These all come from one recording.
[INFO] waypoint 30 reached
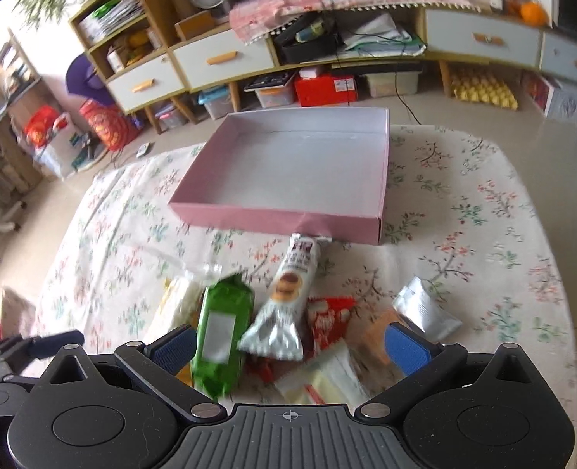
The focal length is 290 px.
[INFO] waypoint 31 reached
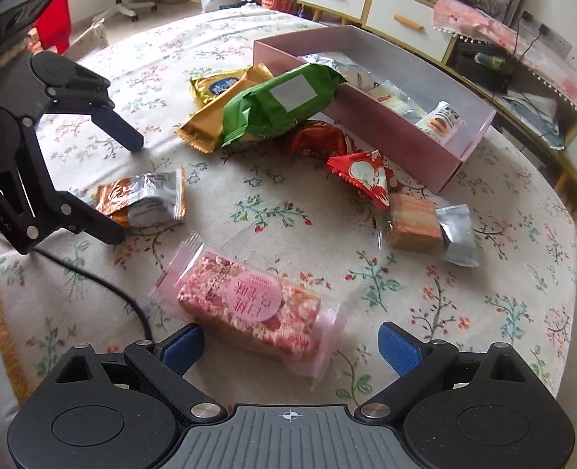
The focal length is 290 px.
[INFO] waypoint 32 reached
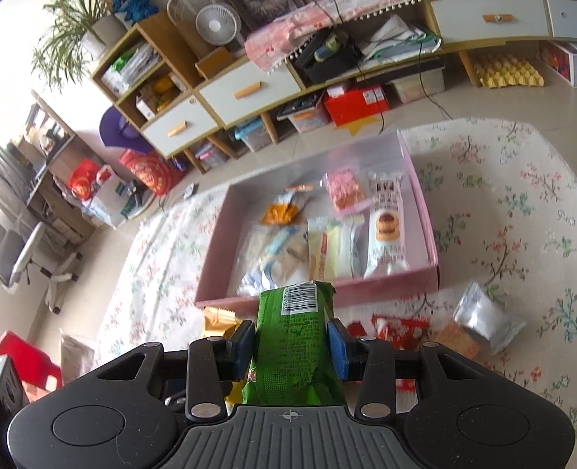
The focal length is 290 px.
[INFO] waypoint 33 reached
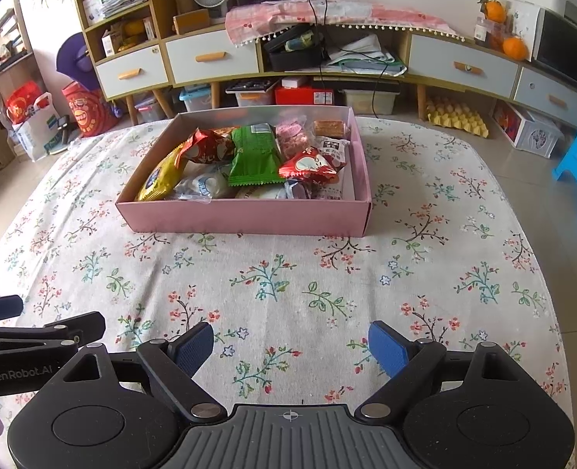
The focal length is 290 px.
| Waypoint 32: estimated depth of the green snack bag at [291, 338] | 4.7 inches |
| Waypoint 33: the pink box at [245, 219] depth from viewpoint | 10.3 inches |
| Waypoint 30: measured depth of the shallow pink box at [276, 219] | 11.9 inches |
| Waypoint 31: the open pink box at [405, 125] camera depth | 8.5 inches |
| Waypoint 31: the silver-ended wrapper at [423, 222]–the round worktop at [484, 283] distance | 3.0 inches |
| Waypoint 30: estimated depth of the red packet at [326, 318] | 8.9 inches |
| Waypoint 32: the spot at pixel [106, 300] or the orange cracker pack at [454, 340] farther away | the spot at pixel [106, 300] |
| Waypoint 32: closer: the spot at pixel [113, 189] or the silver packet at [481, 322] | the silver packet at [481, 322] |
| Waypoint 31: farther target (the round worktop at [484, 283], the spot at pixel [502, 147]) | the spot at pixel [502, 147] |
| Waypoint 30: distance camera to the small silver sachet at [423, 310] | 8.6 inches |
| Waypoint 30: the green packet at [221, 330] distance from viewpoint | 8.4 inches |
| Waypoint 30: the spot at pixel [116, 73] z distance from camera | 37.7 inches |
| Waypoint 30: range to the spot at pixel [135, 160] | 47.3 inches |
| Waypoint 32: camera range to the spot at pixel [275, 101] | 40.6 inches |
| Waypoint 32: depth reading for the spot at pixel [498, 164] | 10.5 inches |
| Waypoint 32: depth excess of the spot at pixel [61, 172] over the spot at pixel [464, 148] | 47.2 inches |
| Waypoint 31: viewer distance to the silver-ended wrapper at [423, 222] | 7.3 inches |
